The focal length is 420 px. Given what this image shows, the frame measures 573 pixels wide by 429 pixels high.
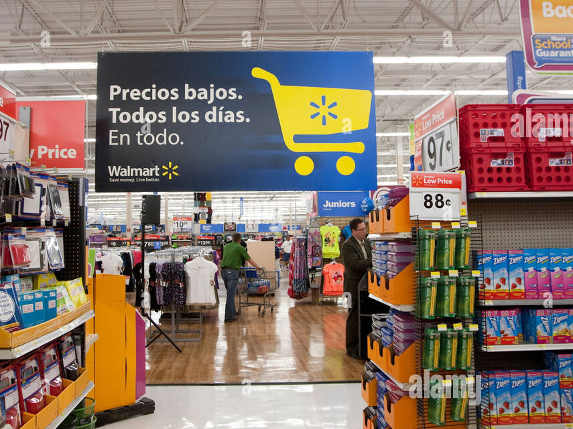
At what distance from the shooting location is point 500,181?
2847 mm

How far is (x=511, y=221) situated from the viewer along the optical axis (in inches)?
124

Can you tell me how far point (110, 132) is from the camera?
2337mm

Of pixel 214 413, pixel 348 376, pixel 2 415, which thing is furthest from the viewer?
pixel 348 376

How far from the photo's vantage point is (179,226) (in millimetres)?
18907

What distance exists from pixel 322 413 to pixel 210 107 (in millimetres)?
3139

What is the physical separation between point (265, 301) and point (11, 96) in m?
8.38

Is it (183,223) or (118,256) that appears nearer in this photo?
(118,256)

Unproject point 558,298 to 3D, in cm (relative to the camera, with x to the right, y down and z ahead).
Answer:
(169, 54, 280)

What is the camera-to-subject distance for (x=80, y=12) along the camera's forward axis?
29.7 feet

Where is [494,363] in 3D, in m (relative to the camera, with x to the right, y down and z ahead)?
(1.46, 1.07, 3.09)

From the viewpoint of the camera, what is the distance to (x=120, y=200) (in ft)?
101

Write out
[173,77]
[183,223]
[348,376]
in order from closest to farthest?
[173,77], [348,376], [183,223]

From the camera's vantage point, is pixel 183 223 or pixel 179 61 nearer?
pixel 179 61

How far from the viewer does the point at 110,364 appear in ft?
12.3

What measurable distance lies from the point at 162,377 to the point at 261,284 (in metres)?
5.96

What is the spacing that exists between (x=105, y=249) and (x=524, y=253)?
12207 millimetres

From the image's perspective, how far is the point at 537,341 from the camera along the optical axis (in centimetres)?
275

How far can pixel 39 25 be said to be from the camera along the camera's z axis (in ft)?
35.2

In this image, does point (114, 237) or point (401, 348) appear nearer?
point (401, 348)

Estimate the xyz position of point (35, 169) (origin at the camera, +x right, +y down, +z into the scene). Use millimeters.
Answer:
(-1603, -285, 2590)

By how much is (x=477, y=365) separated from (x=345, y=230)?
228 inches

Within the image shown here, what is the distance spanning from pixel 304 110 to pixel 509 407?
2217mm
